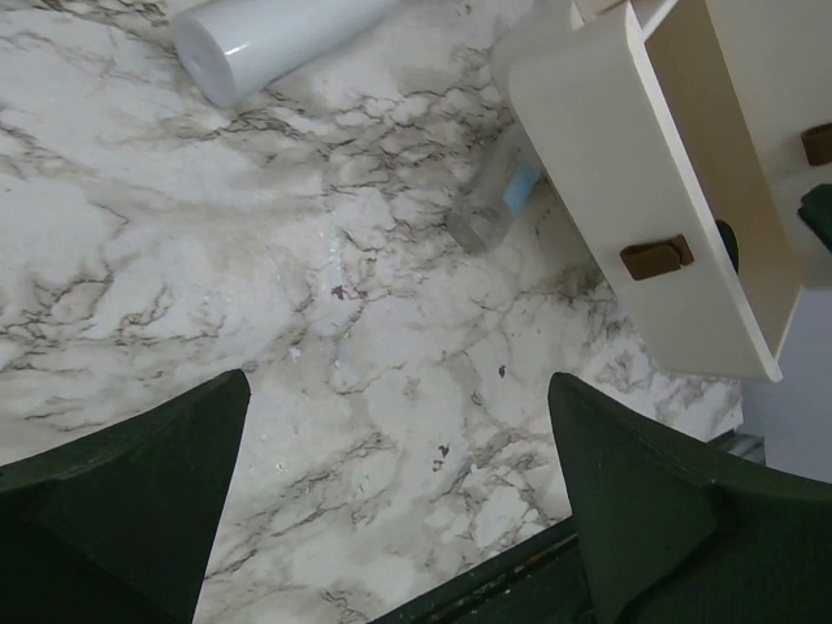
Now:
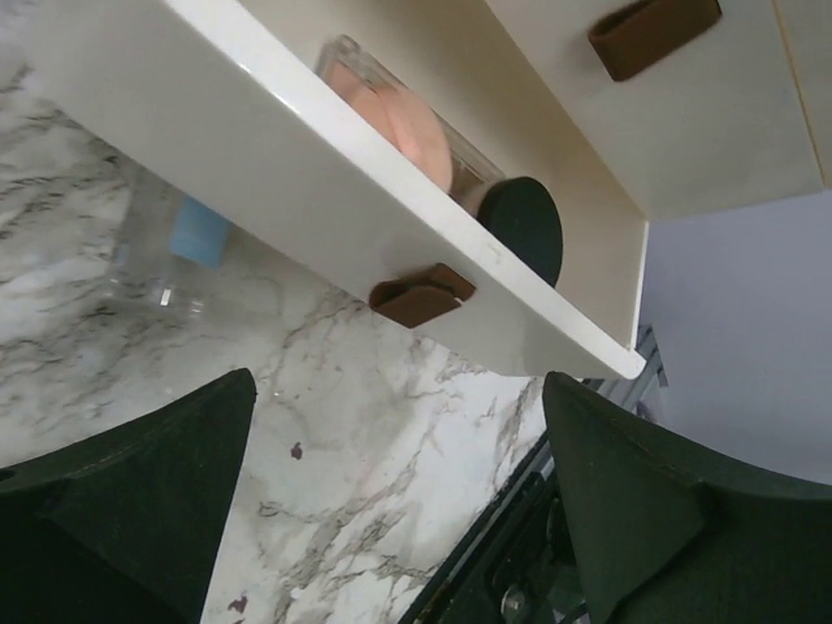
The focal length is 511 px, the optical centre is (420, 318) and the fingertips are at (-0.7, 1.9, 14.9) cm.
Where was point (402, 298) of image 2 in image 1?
[648, 252]
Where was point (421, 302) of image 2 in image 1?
[660, 257]
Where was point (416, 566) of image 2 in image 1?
[544, 508]
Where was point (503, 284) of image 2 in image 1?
[716, 256]
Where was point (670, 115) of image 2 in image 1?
out of view
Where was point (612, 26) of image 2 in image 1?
[819, 132]
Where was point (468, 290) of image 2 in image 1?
[689, 259]
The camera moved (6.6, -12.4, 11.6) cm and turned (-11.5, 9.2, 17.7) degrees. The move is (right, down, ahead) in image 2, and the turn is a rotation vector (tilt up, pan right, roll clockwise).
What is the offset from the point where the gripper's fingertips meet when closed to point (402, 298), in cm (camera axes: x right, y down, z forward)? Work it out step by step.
Match in image 1: (648, 252)
Lens distortion: small
Corrected for the turn = (648, 252) rotated by (11.5, -9.2, -17.7) degrees = (521, 96)
Parallax in y = 96 − 298 = -202 px
Pixels from centre = 96 − 318 = -222 px
Depth = (focal length × move down − pixels from centre × move ahead) ÷ parallax = (511 × (-12.4) − (-222) × 11.6) ÷ (-202) = (-6336.4 − (-2575.2)) ÷ (-202) = -3761.2 ÷ (-202) = 18.6 cm
Right of the camera = (x − centre x) × depth ÷ focal length = (402 − 420) × 18.6 ÷ 511 = -0.7 cm
Down from the camera = (y − centre y) × depth ÷ focal length = (298 − 318) × 18.6 ÷ 511 = -0.7 cm
From the fingertips = (right, down, depth) − fingertips = (-0.7, -0.7, 18.6) − (-0.7, 1.9, 14.9) = (0.0, -2.6, 3.7) cm
Between the fingers? no
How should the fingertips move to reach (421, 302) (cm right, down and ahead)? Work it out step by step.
Match in image 1: (660, 257)
Lens distortion: small
Corrected for the turn = (660, 257) rotated by (11.5, -9.2, -17.7) degrees = (533, 98)
Parallax in y = 98 − 302 = -204 px
Pixels from centre = 98 − 318 = -220 px
Depth = (focal length × move down − pixels from centre × move ahead) ÷ parallax = (511 × (-12.4) − (-220) × 11.6) ÷ (-204) = (-6336.4 − (-2552)) ÷ (-204) = -3784.4 ÷ (-204) = 18.6 cm
Right of the camera = (x − centre x) × depth ÷ focal length = (421 − 420) × 18.6 ÷ 511 = 0.0 cm
Down from the camera = (y − centre y) × depth ÷ focal length = (302 − 318) × 18.6 ÷ 511 = -0.6 cm
From the fingertips = (right, down, depth) − fingertips = (0.0, -0.6, 18.6) − (-0.7, 1.9, 14.9) = (0.7, -2.5, 3.7) cm
Between the fingers? no
